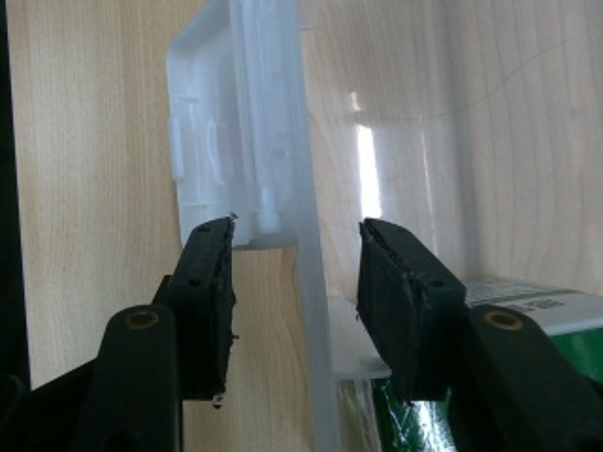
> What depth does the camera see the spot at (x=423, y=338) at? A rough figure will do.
The spot at (x=423, y=338) has a depth from the camera of 3 inches.
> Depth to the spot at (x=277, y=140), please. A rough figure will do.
The distance between the lens and the spot at (x=277, y=140) is 3 inches.
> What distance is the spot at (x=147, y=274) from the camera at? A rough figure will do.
The spot at (x=147, y=274) lies at roughly 7 inches from the camera.
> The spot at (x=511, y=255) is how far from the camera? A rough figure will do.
Along the camera's viewing axis, the spot at (x=511, y=255) is 7 inches out.
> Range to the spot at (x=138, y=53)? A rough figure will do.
The picture puts the spot at (x=138, y=53) at a depth of 7 inches.
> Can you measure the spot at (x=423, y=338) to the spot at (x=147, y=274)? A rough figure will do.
The 3D distance between the spot at (x=423, y=338) and the spot at (x=147, y=274) comes to 5 inches.
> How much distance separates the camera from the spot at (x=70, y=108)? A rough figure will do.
The distance between the lens and the spot at (x=70, y=108) is 7 inches.
